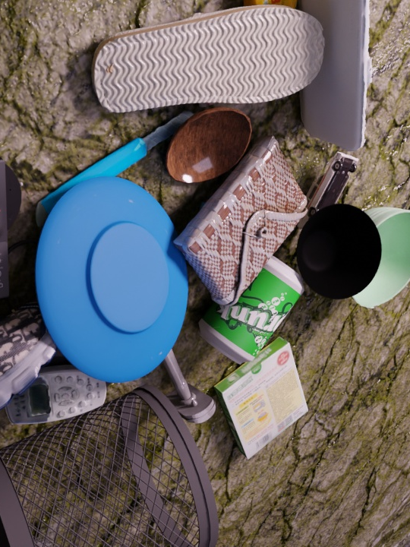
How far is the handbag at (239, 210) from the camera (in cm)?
84.6
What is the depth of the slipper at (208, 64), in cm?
74.8
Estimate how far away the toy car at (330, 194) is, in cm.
93.4
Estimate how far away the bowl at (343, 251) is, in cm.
92.4
